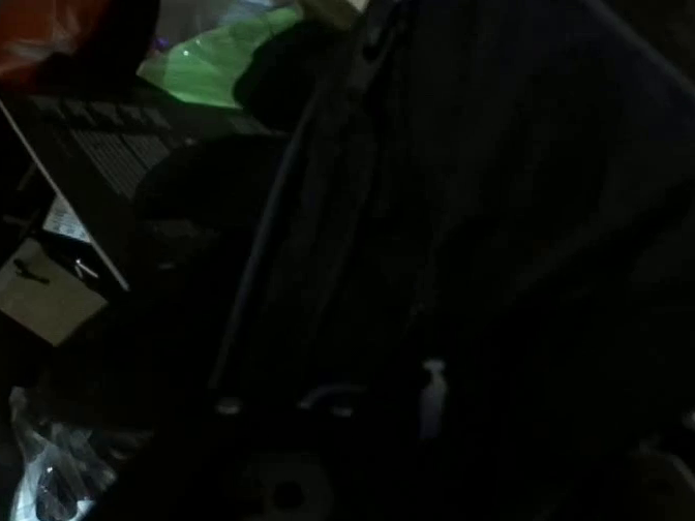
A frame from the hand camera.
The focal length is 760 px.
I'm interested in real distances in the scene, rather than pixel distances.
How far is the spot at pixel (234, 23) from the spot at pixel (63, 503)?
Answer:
The real-world distance between the spot at pixel (234, 23) and the spot at pixel (63, 503) is approximately 23.8 cm.
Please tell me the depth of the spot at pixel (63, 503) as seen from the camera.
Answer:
From the viewpoint of this photo, the spot at pixel (63, 503) is 35.8 cm away.
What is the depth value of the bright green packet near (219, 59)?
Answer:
Along the camera's viewing axis, the bright green packet near (219, 59) is 31.6 cm out.
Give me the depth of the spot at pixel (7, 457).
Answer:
Measured from the camera, the spot at pixel (7, 457) is 34.1 cm away.
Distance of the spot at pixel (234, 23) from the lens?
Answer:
The estimated depth of the spot at pixel (234, 23) from the camera is 32.1 cm.
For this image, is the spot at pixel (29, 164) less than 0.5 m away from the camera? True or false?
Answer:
True.
